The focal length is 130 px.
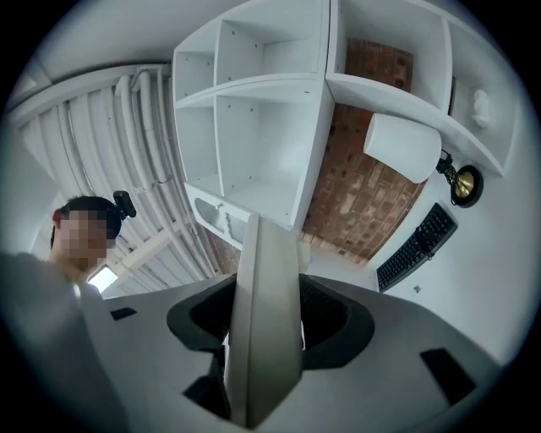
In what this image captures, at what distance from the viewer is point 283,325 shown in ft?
0.26

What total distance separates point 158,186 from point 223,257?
4.500 feet

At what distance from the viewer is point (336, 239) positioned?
27.78 inches

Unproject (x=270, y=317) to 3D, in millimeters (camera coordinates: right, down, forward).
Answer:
(0, 80, 81)

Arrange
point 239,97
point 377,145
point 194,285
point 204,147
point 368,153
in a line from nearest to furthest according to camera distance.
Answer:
point 194,285
point 377,145
point 368,153
point 239,97
point 204,147

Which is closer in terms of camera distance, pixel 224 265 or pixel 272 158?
pixel 272 158

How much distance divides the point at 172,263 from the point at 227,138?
2260mm

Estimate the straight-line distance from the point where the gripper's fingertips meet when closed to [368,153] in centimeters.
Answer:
37.7

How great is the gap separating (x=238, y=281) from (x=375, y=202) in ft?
2.15

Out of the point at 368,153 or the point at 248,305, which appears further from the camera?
the point at 368,153

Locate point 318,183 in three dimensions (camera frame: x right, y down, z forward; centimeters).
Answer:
(24.1, -14.4, 59.9)

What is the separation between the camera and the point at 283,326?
0.08m

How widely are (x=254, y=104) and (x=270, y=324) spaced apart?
653mm

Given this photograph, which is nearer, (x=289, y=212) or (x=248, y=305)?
(x=248, y=305)

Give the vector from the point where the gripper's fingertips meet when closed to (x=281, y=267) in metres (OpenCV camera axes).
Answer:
(0.017, -0.005, -0.001)

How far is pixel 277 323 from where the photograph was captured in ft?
0.26

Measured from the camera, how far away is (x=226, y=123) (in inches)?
15.17

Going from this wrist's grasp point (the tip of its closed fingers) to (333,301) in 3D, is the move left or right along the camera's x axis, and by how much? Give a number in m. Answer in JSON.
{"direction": "right", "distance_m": 0.045}

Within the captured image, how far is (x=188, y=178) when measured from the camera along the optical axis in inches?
24.79

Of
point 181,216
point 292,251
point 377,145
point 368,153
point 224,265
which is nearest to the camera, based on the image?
point 292,251

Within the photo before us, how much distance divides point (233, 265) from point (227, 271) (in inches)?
21.73

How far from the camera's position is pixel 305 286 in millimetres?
95

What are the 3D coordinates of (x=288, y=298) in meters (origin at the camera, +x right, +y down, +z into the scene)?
(0.016, 0.072, 0.095)

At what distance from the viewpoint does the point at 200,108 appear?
496 mm

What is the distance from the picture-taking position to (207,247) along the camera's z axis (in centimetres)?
186.3

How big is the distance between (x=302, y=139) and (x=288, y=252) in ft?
1.65

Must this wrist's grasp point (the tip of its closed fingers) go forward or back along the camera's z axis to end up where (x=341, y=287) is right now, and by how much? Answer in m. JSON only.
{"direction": "back", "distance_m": 0.034}
